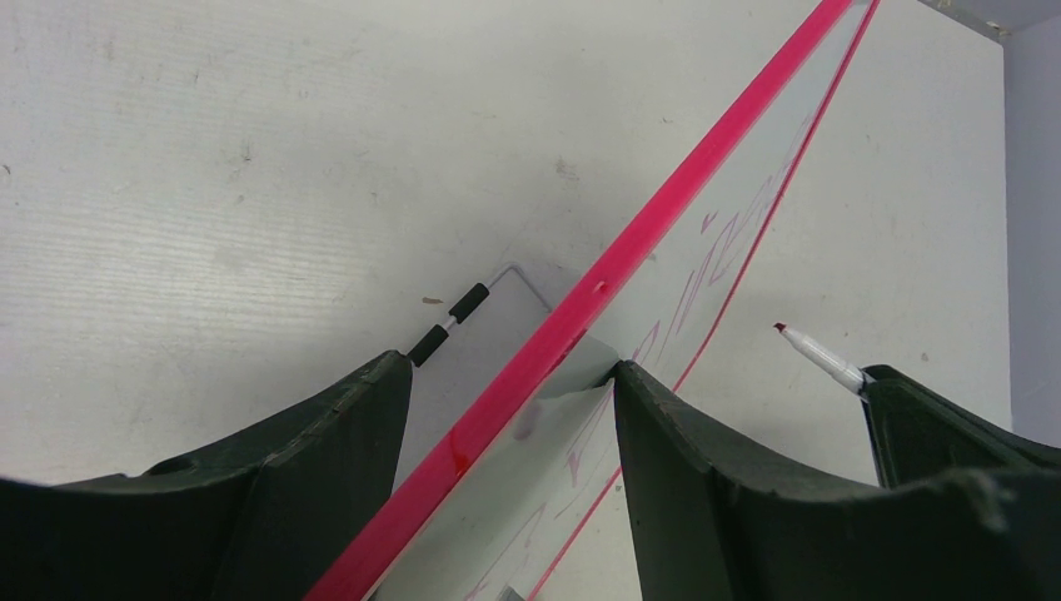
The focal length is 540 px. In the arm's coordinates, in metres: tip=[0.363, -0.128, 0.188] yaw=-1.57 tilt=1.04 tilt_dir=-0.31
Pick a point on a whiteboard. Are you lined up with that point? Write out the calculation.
Whiteboard: pixel (481, 520)
Where the gripper would land if lowered straight down: (508, 368)
Offset right in the picture ~ -0.014 m
Offset up in the picture ~ -0.034 m
Picture right, in the arm's axes = (cos(yaw), sin(yaw)) = (cos(-1.57), sin(-1.57)) = (0.001, -1.000)
Picture up, in the arm's axes = (-sin(yaw), cos(yaw)) = (1.000, 0.001)
Move = offset right * picture right + offset up * picture up = -0.014 * (0.001, -1.000) + (-0.034) * (1.000, 0.001) = (-0.034, 0.014) m
New position = tip + move = (0.363, -0.128) + (-0.034, 0.014) = (0.329, -0.114) m
Length of the move = sqrt((-0.034)**2 + 0.014**2) = 0.037 m
Lined up (within 0.02 m)? 0.037 >= 0.02, so no
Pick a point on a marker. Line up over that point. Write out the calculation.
Marker: pixel (845, 372)
Where the gripper would land if lowered straight down: (508, 368)
Offset right in the picture ~ 0.159 m
Offset up in the picture ~ -0.004 m
Picture right, in the arm's axes = (cos(yaw), sin(yaw)) = (cos(-1.57), sin(-1.57)) = (0.001, -1.000)
Picture up, in the arm's axes = (-sin(yaw), cos(yaw)) = (1.000, 0.001)
Move = offset right * picture right + offset up * picture up = 0.159 * (0.001, -1.000) + (-0.004) * (1.000, 0.001) = (-0.004, -0.159) m
New position = tip + move = (0.363, -0.128) + (-0.004, -0.159) = (0.359, -0.287) m
Length of the move = sqrt((-0.004)**2 + (-0.159)**2) = 0.159 m
Lined up to begin with (within 0.02 m)? 0.159 >= 0.02, so no
